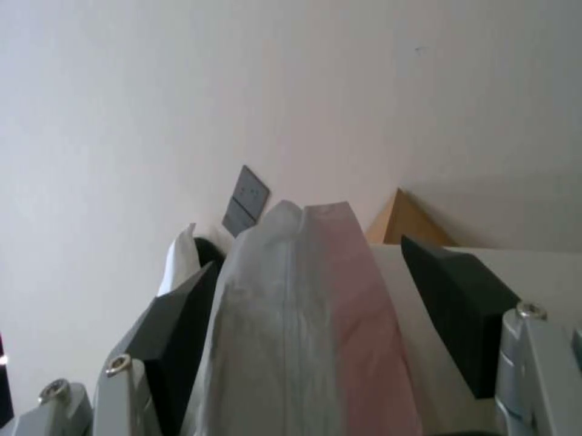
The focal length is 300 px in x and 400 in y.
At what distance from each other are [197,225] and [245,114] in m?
0.348

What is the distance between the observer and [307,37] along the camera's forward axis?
0.613m

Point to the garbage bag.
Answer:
[303, 315]

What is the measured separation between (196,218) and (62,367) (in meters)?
1.266

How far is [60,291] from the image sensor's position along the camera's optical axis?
4.760 feet

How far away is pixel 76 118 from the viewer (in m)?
1.013

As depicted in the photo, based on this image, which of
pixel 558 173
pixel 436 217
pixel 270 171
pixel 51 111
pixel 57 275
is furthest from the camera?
pixel 57 275

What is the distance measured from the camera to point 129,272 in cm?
120.8

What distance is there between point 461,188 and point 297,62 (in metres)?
0.391

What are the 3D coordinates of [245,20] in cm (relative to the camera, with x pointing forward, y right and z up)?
(65.8, -10.5, 34.1)

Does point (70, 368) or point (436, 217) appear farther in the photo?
point (70, 368)

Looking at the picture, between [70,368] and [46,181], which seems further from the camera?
[70,368]

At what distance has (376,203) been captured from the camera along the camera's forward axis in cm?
66.9

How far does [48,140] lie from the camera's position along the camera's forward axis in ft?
3.670

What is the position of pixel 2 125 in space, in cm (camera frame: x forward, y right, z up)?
(120.4, -119.2, 30.3)

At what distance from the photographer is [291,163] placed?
72.9cm

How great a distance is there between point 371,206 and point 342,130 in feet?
0.480

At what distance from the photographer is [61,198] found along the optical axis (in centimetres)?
122.4
